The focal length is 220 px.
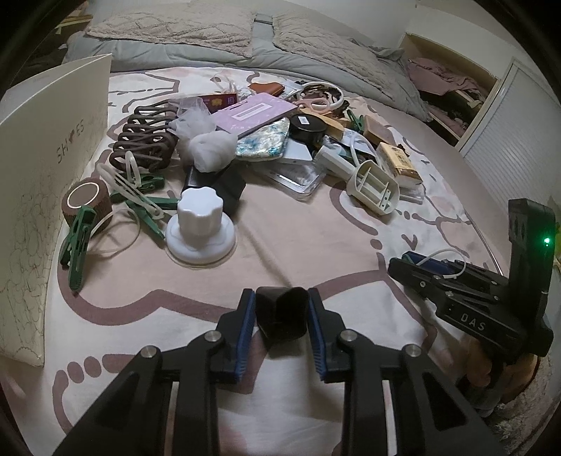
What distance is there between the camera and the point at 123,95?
10.53 inches

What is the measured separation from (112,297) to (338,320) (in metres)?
0.13

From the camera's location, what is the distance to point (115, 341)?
8.8 cm

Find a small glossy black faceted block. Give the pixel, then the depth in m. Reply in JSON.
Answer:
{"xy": [281, 316], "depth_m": 0.108}

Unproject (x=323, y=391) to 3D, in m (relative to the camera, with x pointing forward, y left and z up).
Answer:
(0.105, -0.027, -0.090)

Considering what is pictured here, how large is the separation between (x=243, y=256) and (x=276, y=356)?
2.81 inches

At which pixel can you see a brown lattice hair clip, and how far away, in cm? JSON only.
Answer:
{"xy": [144, 140], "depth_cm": 14.9}

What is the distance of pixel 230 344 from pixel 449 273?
0.20m

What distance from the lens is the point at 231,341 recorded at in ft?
0.26

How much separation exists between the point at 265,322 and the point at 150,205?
116mm

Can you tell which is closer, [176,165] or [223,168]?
[223,168]

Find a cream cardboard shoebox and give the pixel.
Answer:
[53, 168]

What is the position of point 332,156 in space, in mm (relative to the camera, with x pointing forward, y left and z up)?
(222, -60, 94)

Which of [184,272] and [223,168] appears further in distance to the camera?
[223,168]

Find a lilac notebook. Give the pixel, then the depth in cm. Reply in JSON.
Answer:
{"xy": [256, 114], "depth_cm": 21.6}

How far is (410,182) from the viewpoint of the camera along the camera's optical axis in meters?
0.27

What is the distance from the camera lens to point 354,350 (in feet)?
0.23

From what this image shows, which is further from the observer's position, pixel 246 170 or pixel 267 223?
pixel 246 170

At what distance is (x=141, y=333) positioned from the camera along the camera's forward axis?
0.321 feet

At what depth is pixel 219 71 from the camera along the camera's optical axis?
1.252 ft

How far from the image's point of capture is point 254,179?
0.20m
